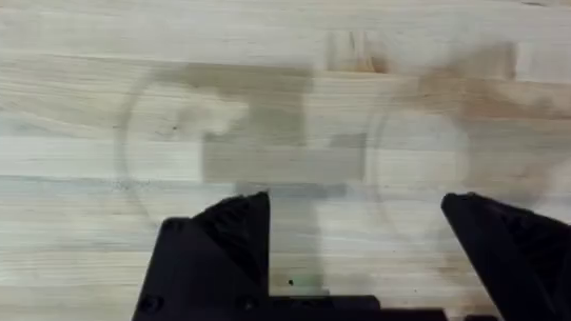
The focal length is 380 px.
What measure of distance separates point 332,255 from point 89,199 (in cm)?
30.8

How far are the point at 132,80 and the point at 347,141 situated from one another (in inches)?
10.34

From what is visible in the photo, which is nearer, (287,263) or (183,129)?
(183,129)

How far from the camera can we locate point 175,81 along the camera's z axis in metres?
0.440

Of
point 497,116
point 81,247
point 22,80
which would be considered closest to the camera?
point 22,80

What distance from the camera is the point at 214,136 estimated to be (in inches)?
17.90

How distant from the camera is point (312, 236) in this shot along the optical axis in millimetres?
489

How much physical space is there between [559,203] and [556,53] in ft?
0.641

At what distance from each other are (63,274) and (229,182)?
23.2 centimetres

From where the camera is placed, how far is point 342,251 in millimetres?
496

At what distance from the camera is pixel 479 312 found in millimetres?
534

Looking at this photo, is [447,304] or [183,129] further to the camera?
[447,304]

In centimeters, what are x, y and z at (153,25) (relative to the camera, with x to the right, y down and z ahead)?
(-14.8, -15.1, 42.9)

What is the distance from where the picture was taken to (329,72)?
1.512 ft

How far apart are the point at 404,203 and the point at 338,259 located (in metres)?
0.111

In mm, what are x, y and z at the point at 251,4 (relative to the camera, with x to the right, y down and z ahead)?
(-39, -176, 439)

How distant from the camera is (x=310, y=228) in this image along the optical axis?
1.596ft

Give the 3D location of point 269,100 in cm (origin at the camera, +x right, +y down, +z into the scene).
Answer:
(-2.0, -7.1, 45.7)

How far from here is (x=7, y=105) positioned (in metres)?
0.421

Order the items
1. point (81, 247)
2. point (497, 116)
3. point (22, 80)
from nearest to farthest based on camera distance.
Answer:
point (22, 80) < point (81, 247) < point (497, 116)

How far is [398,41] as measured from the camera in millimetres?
466

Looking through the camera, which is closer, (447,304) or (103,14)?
(103,14)

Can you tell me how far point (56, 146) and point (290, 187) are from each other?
0.278 metres
